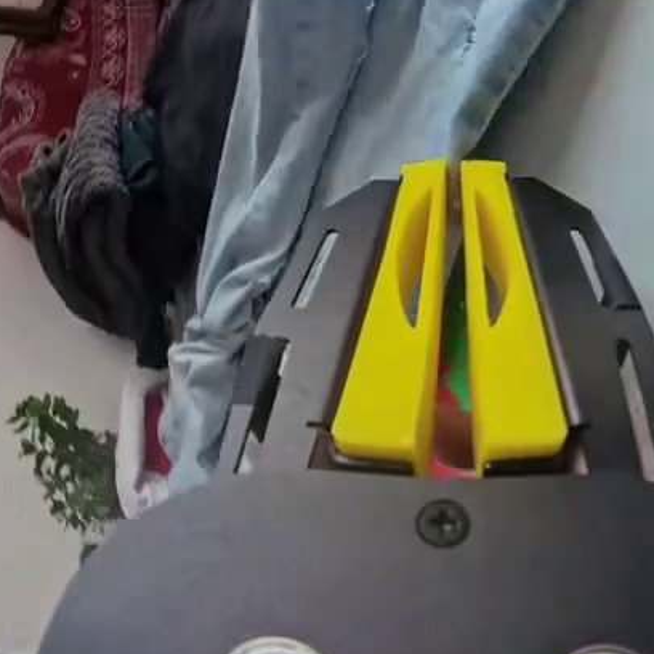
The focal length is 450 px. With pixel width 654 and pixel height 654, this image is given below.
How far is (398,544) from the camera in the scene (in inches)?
2.17

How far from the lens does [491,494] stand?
56 millimetres

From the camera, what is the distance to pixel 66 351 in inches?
84.22

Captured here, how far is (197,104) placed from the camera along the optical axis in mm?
688

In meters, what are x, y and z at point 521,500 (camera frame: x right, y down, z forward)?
(0.023, 0.024, 0.054)

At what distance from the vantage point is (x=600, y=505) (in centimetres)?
5.1

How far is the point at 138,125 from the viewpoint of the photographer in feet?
2.859

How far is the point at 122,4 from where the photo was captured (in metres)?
1.672

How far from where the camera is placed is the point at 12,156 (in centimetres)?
162.8

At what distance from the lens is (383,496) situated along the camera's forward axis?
59mm
